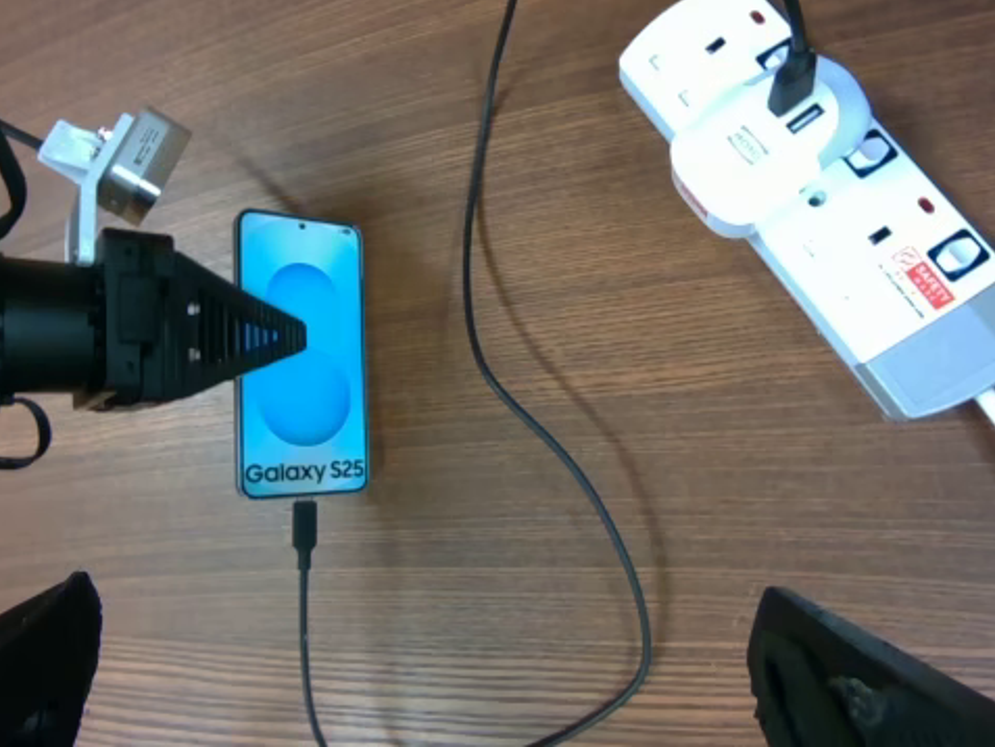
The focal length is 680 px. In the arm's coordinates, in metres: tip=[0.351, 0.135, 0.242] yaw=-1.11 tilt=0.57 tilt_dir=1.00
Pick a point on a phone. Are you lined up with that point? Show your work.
Phone: pixel (299, 255)
Spot straight below the gripper: (587, 466)
Offset right in the image ~ -0.148 m
Offset up in the image ~ 0.109 m
Image right, in the arm's axes = (cos(yaw), sin(yaw)) = (cos(-1.11), sin(-1.11)) = (0.445, -0.896)
Image up, in the arm's axes = (-sin(yaw), cos(yaw)) = (0.896, 0.445)
Move = offset right * image right + offset up * image up = -0.148 * (0.445, -0.896) + 0.109 * (0.896, 0.445) = (0.032, 0.181) m
New position = tip + move = (0.351, 0.135) + (0.032, 0.181) = (0.383, 0.316) m
Length of the move = sqrt(0.032**2 + 0.181**2) = 0.184 m
Lined up (within 0.02 m)? 0.184 >= 0.02, so no
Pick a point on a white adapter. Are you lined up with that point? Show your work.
White adapter: pixel (799, 182)
Spot straight below the gripper: (587, 466)
Offset right in the image ~ 0.086 m
Offset up in the image ~ 0.117 m
Image right, in the arm's axes = (cos(yaw), sin(yaw)) = (cos(-1.11), sin(-1.11)) = (0.445, -0.896)
Image up, in the arm's axes = (-sin(yaw), cos(yaw)) = (0.896, 0.445)
Move = offset right * image right + offset up * image up = 0.086 * (0.445, -0.896) + 0.117 * (0.896, 0.445) = (0.143, -0.025) m
New position = tip + move = (0.351, 0.135) + (0.143, -0.025) = (0.494, 0.110) m
Length of the move = sqrt(0.143**2 + (-0.025)**2) = 0.145 m
Lined up (within 0.02 m)? 0.145 >= 0.02, so no
